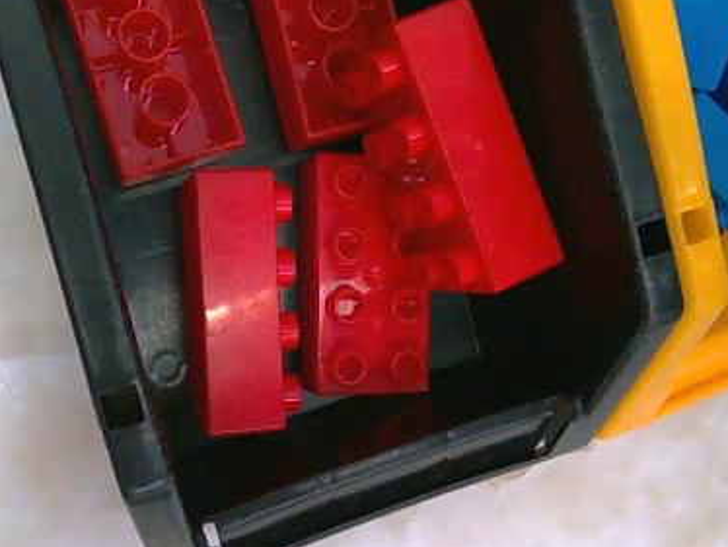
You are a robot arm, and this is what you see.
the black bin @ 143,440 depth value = 13cm.
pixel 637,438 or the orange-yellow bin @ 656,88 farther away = Pixel 637,438.
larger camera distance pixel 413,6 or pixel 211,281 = Pixel 413,6.
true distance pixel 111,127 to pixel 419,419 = 11cm.
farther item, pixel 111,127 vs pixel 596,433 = Pixel 596,433.
